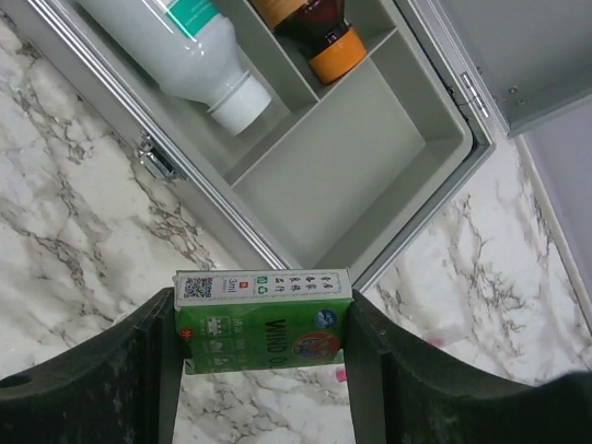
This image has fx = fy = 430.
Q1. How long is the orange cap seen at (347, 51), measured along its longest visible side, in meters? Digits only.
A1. 0.027

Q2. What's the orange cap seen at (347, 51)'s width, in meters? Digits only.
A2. 0.016

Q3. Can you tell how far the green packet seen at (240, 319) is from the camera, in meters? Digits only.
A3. 0.127

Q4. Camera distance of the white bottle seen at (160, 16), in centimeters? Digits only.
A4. 18.0

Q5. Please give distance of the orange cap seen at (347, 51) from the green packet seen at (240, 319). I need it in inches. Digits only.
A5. 6.4

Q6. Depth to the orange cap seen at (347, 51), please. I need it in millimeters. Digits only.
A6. 223

